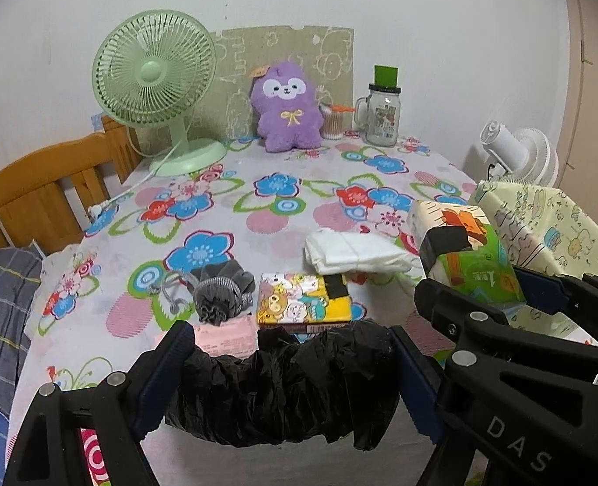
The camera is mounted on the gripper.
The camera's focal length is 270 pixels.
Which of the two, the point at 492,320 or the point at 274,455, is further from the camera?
The point at 274,455, by depth.
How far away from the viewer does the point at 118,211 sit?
Depth: 37.9 centimeters.
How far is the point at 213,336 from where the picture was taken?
The point at 213,336 sits about 20.0 centimeters away.
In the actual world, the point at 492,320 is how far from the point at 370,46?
About 70.5 centimeters, straight-line.
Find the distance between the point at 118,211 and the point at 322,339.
Estimated: 42.8 centimeters.
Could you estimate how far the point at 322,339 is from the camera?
Around 10.2 centimeters.
